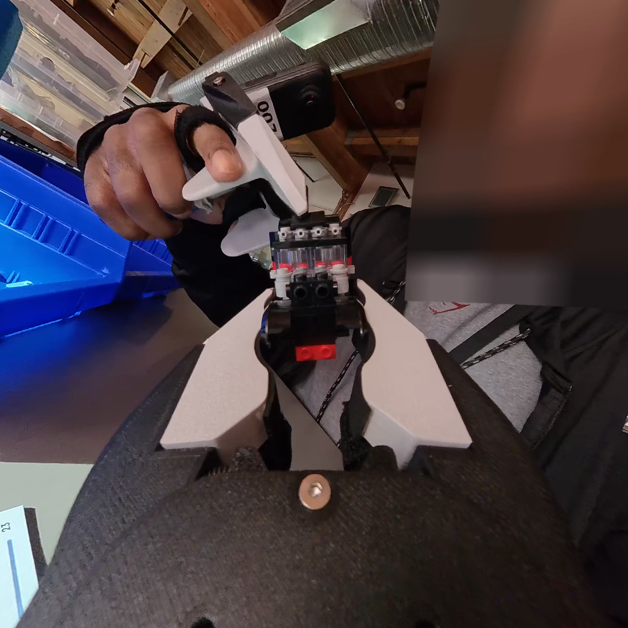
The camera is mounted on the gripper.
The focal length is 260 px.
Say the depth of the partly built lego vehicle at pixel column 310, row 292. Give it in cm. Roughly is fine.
10 centimeters.
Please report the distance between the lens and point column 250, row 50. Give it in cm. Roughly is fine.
246 centimeters.
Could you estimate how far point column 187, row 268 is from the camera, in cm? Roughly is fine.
29 centimeters.
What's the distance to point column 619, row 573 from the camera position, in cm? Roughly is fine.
18 centimeters.
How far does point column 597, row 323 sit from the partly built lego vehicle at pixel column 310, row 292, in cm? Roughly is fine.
28 centimeters.
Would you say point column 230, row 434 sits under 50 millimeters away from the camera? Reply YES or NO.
NO.
